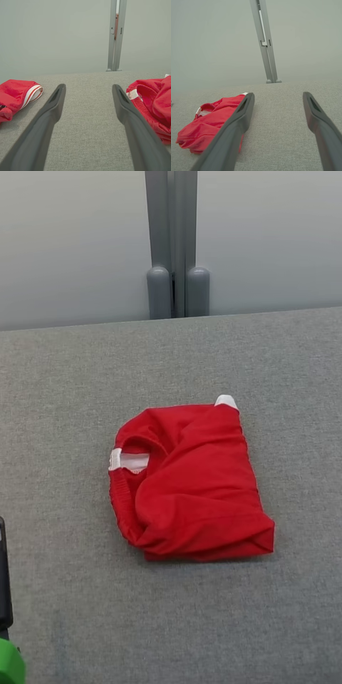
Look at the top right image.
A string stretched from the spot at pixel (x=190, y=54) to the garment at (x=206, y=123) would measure 30.6 inches.
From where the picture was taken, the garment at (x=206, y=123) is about 11.3 inches away.
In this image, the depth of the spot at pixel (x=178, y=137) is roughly 10.6 inches.
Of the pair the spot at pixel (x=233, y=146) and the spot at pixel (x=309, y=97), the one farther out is the spot at pixel (x=309, y=97).
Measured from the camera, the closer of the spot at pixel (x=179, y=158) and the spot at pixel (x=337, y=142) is the spot at pixel (x=337, y=142).
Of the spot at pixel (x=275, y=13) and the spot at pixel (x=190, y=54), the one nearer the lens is the spot at pixel (x=275, y=13).
